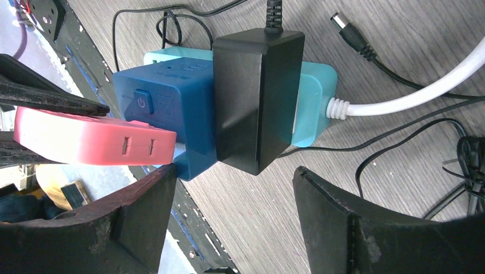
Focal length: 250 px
Question: For the shortest reach from an image edge to the blue socket block at (164, 89), should the arm enter from the right or left edge?
A: left
B: right
Answer: A

Question: Relative to the blue segment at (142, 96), is steering to the left a move away from or toward it?
A: toward
B: away from
Answer: A

Question: Could the gripper sweep through the whole left half of the photo and hit the blue segment?
A: yes
B: no
Answer: A

Question: If a divider were set up midway between the blue socket block at (164, 89) and the black adapter, which compartment would the blue socket block at (164, 89) end up in, from the camera's view: left or right?
A: left
B: right
Answer: A

